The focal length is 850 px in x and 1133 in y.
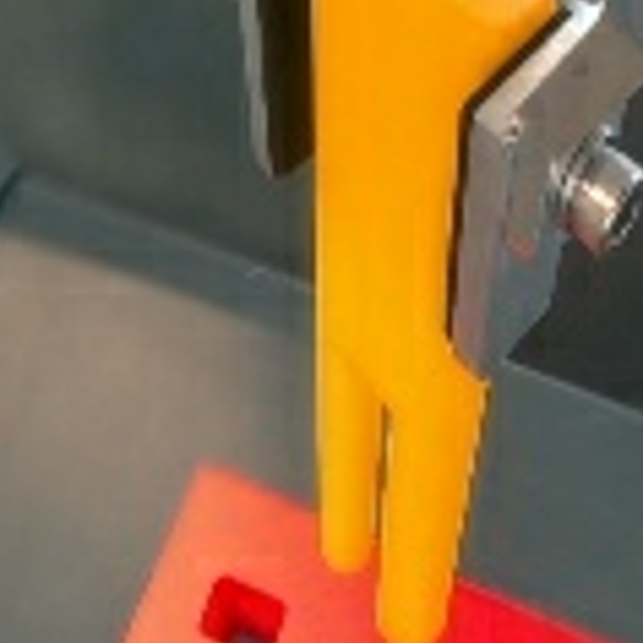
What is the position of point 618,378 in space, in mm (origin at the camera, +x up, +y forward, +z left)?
(-25, 480, -170)

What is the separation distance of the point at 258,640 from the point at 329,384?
255 mm

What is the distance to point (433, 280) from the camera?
14.3 cm

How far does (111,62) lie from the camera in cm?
51.7

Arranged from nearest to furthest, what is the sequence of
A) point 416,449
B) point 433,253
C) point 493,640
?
point 433,253
point 416,449
point 493,640

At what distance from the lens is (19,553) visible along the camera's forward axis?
1.504 ft

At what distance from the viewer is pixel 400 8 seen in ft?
0.40

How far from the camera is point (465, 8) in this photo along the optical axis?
0.11 m

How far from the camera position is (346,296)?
17.0 cm

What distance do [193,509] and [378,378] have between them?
257 millimetres

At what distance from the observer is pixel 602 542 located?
1.463 ft

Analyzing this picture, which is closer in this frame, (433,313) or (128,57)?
(433,313)

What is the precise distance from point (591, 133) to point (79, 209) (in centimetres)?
50.8

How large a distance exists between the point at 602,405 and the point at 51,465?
31.6 centimetres

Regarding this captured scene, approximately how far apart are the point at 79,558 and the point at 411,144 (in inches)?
14.67

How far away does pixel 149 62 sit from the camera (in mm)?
505

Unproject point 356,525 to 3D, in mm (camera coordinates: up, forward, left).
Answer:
(-40, 217, -9)

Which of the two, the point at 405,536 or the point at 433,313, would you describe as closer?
the point at 433,313

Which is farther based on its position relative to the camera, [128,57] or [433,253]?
[128,57]

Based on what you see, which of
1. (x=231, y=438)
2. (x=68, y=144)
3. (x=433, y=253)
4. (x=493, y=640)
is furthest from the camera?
(x=68, y=144)

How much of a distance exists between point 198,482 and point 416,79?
1.029 feet

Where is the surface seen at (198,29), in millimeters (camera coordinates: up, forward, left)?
(121, 481, 67)

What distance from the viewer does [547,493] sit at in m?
0.46
